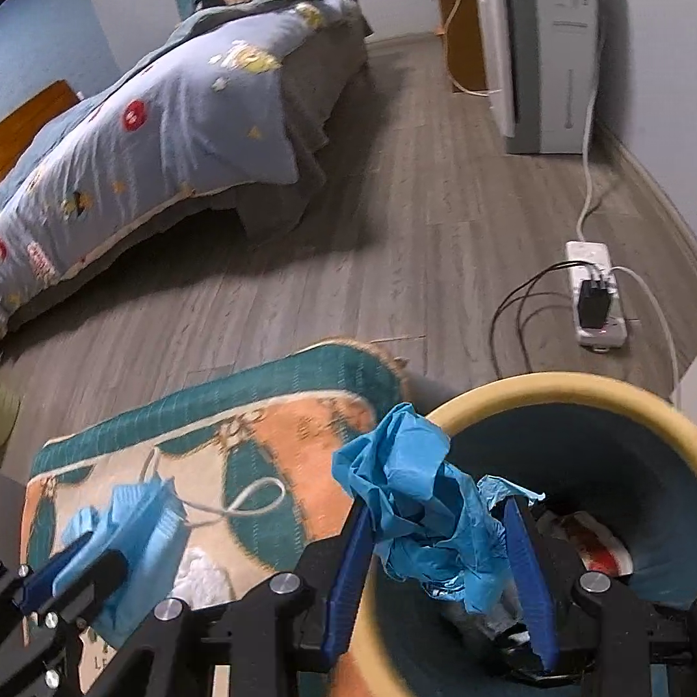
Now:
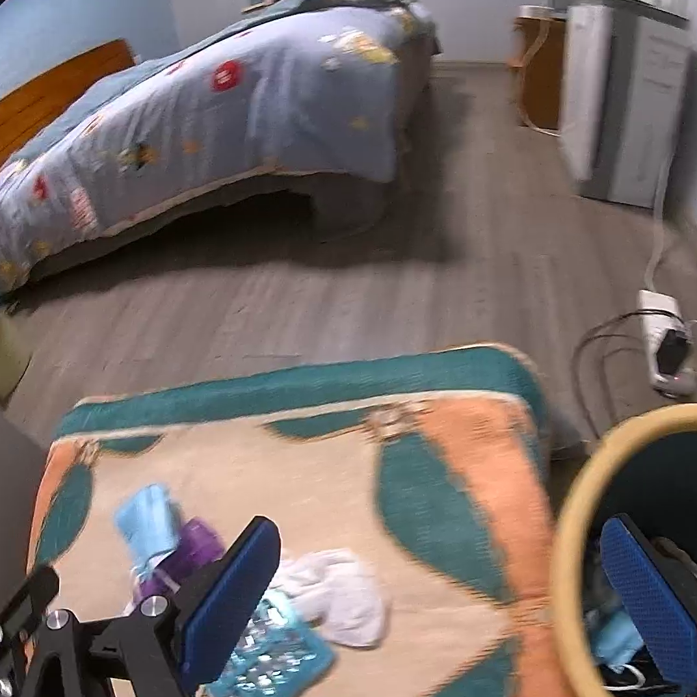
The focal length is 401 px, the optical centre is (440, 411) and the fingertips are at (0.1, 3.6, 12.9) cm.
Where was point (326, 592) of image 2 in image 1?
[188, 584]
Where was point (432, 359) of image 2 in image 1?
[274, 366]
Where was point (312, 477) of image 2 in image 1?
[183, 488]
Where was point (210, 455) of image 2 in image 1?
[125, 477]
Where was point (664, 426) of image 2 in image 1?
[492, 402]
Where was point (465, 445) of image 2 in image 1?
[291, 447]
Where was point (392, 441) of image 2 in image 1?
[234, 450]
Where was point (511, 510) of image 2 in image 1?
[326, 506]
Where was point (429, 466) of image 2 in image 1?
[261, 470]
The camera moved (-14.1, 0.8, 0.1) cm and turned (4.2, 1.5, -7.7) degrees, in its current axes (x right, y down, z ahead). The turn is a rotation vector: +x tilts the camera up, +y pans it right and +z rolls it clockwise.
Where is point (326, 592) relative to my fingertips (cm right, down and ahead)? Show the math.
Same point in image 1: (188, 584)
Lens distortion: too large to triangulate
Estimated depth ≈ 22.3 cm
Right of the camera ≈ -7.1 cm
Down from the camera ≈ 11.2 cm
From the fingertips = (right, down, depth) − fingertips = (-7.1, 11.2, 22.3) − (0.1, 3.6, 12.9) = (-7.2, 7.6, 9.4) cm
Would the fingertips close on that exact spot? no
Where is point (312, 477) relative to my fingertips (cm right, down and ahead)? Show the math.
Same point in image 1: (183, 488)
Lens distortion: too large to triangulate
Estimated depth ≈ 27.7 cm
Right of the camera ≈ -9.3 cm
Down from the camera ≈ 4.8 cm
From the fingertips = (right, down, depth) − fingertips = (-9.3, 4.8, 27.7) − (0.1, 3.6, 12.9) = (-9.4, 1.2, 14.8) cm
Would the fingertips close on that exact spot? no
